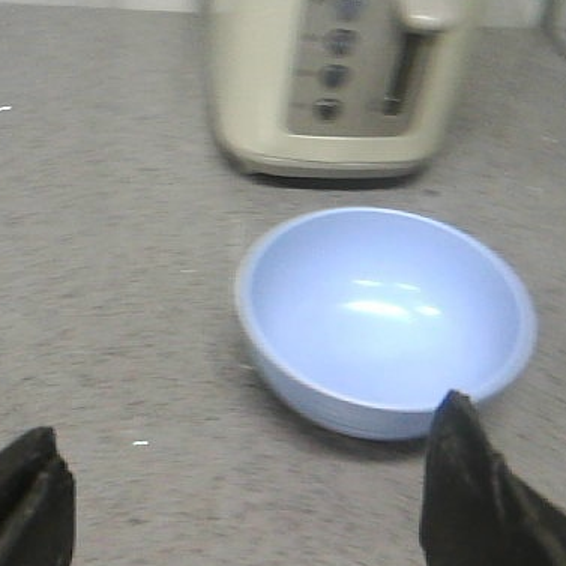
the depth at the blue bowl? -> approximately 0.394 metres
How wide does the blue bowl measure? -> approximately 0.131 metres
